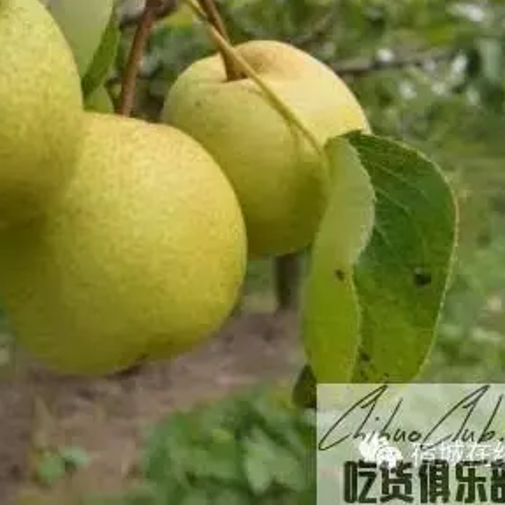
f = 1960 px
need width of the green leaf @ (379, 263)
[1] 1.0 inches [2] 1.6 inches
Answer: [2] 1.6 inches
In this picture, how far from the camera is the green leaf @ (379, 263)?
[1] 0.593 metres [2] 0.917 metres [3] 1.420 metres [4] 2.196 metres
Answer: [1] 0.593 metres
